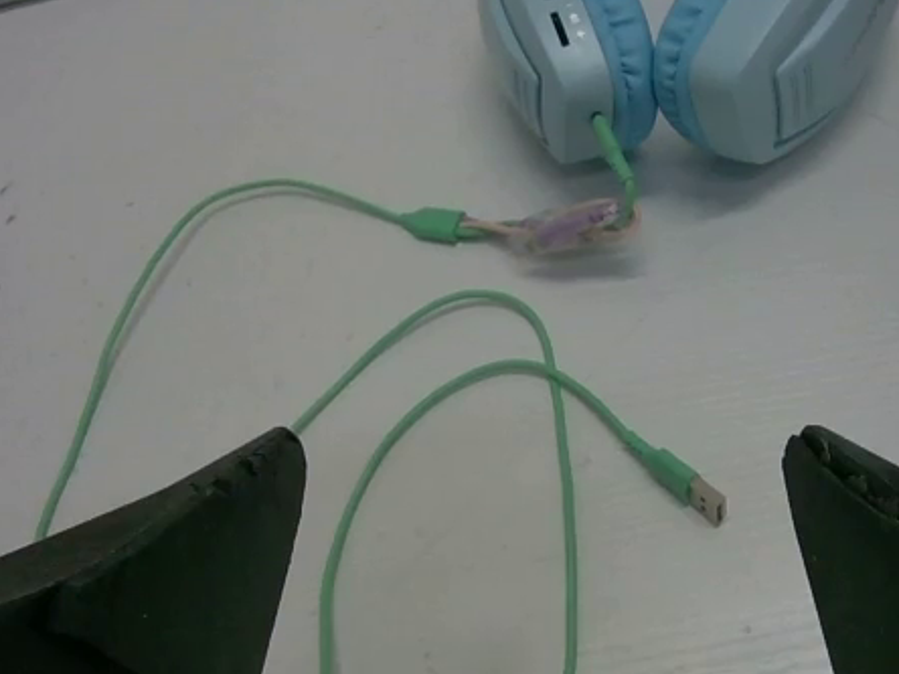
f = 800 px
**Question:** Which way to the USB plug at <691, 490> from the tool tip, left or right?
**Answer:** Right, no doubt.

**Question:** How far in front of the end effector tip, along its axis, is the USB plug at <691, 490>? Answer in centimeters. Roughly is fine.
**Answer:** Still 5 cm.

